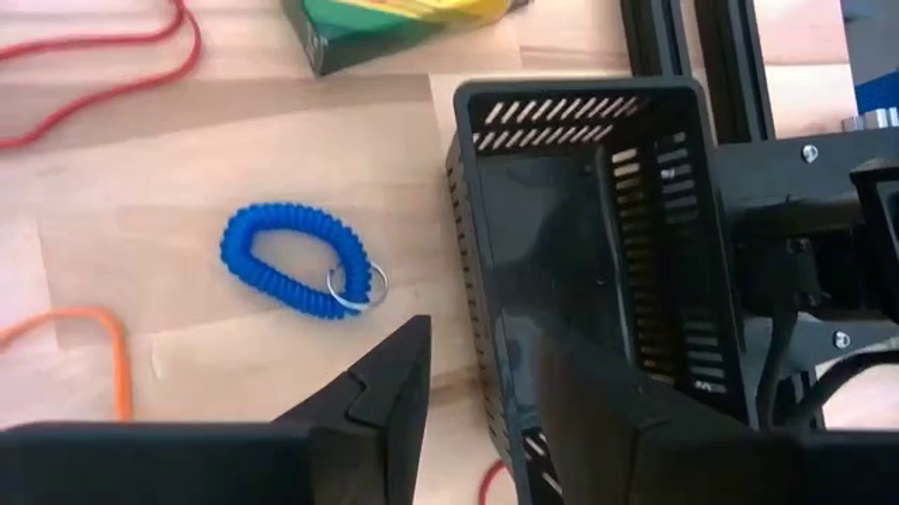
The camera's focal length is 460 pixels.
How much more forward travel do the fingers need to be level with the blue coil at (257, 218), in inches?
2.8 in.
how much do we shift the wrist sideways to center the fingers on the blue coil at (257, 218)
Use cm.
Left by 8.2 cm.
